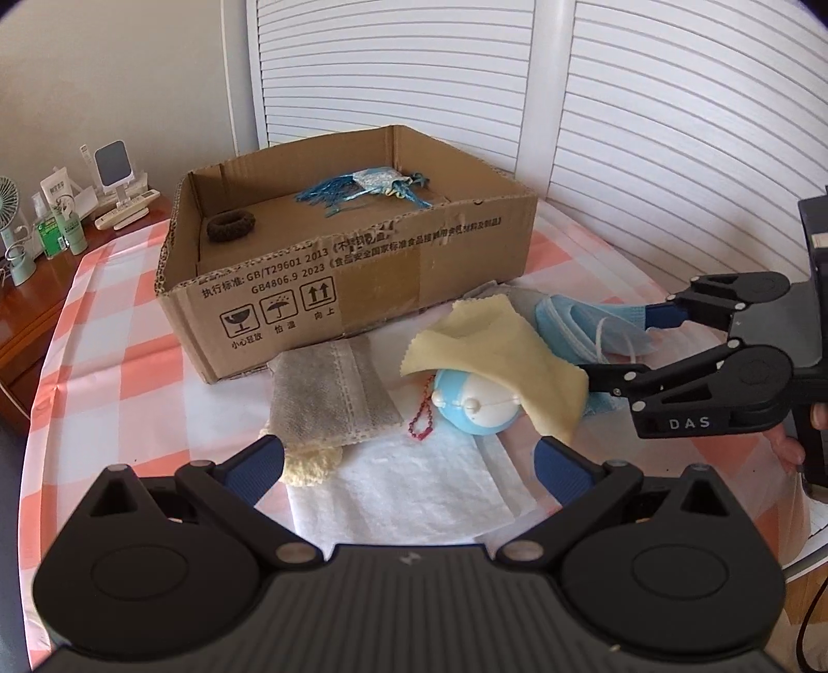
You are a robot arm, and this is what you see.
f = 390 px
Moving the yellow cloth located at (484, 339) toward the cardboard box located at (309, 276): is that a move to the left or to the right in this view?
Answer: left
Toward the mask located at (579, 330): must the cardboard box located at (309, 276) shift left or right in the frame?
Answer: right
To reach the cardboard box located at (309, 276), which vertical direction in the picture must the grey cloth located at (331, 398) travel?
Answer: up
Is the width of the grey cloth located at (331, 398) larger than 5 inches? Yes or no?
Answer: no
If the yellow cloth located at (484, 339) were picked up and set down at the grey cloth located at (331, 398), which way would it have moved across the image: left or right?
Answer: left
